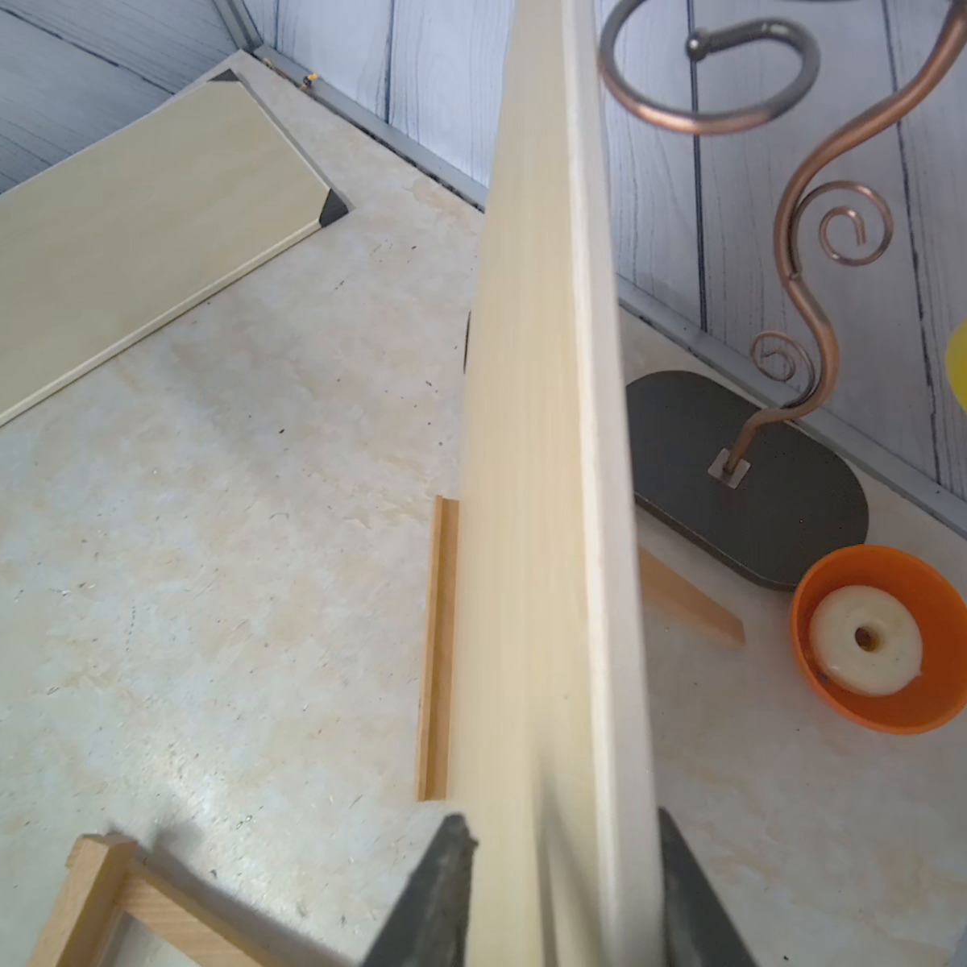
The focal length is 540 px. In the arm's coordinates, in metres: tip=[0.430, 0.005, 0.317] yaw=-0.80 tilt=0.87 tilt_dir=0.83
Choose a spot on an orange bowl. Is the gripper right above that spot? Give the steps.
Orange bowl: pixel (948, 669)
Spot straight below the gripper: (588, 776)
Offset right in the image ≈ 0.229 m
Offset up in the image ≈ 0.061 m
Image right, in the arm's axes = (cos(yaw), sin(yaw)) = (cos(-0.80), sin(-0.80)) = (0.697, -0.717)
Image up, in the arm's axes = (-sin(yaw), cos(yaw)) = (0.717, 0.697)
Move = offset right × image right + offset up × image up = 0.229 × (0.697, -0.717) + 0.061 × (0.717, 0.697) = (0.203, -0.122) m
Goal = tip + move = (0.430, 0.005) + (0.203, -0.122) = (0.633, -0.117) m
Length of the move = √(0.203² + (-0.122)²) = 0.237 m
Lined up (within 0.02 m)? 0.237 ≥ 0.02, so no
